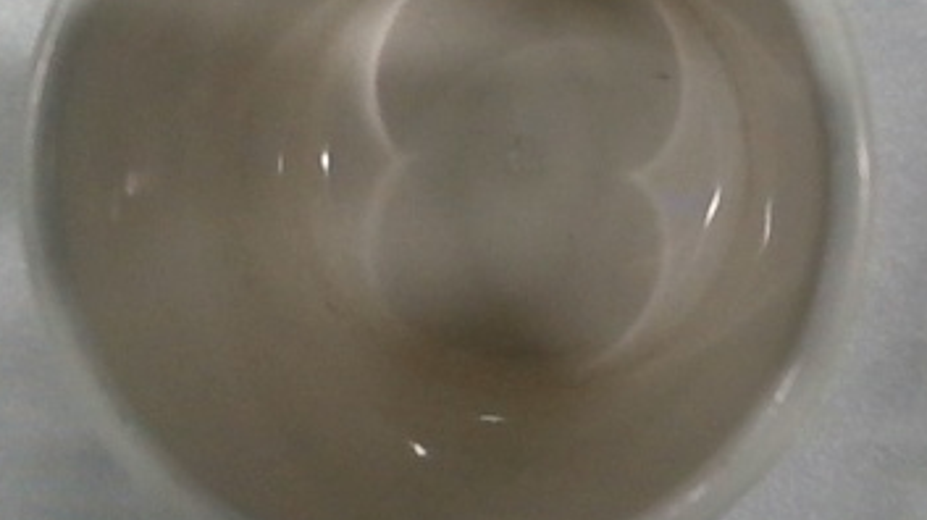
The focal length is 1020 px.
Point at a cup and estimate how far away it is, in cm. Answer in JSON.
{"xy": [450, 145], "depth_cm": 17.8}
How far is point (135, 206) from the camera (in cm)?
12.5
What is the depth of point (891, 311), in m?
0.197
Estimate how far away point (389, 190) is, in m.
0.178
